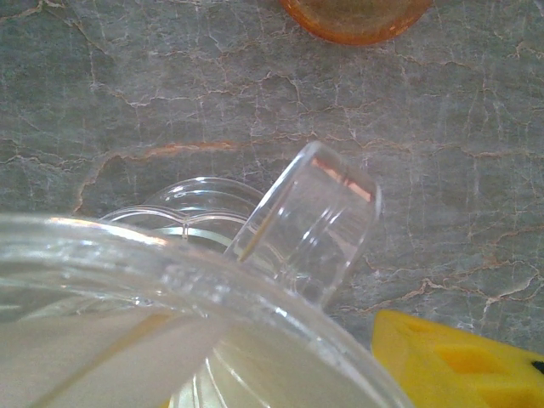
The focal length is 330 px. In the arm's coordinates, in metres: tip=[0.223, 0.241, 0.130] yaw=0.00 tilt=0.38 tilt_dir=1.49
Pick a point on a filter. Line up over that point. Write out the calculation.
Filter: pixel (85, 357)
Going straight down, the gripper lands at: (270, 243)
Error right in the picture ≈ -0.040 m
Error up in the picture ≈ 0.005 m (measured in the arm's xy plane; from this camera angle, the point appears below the landing spot)
Picture right, in the arm's axes = (cos(yaw), sin(yaw)) = (cos(0.00), sin(0.00)) = (1.000, 0.000)
Picture up, in the arm's axes = (-sin(yaw), cos(yaw)) = (0.000, 1.000)
Move = error right * picture right + error up * picture up = -0.040 * (1.000, 0.000) + 0.005 * (0.000, 1.000) = (-0.040, 0.005) m
New position = tip + move = (0.223, 0.241) + (-0.040, 0.005) = (0.183, 0.246) m
Length of the move = sqrt((-0.040)^2 + 0.005^2) = 0.040 m
Lined up to begin with (within 0.02 m)? 0.040 >= 0.02, so no
